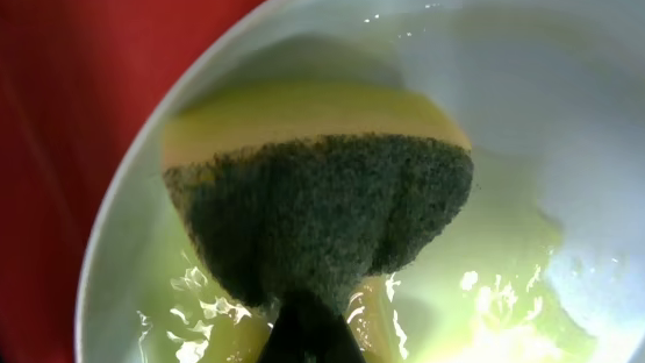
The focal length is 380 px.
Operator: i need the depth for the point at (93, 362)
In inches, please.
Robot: 3.8
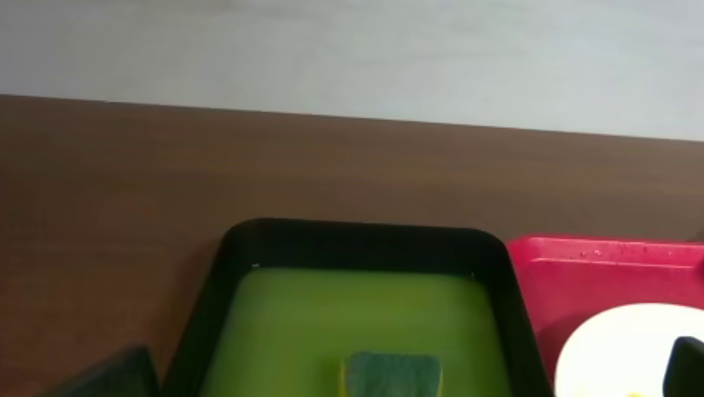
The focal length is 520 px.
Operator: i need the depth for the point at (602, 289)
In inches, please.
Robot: 14.4
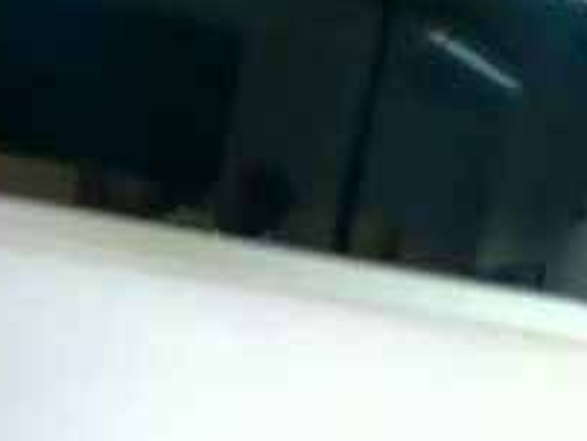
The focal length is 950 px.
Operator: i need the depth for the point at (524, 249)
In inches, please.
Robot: 27.2
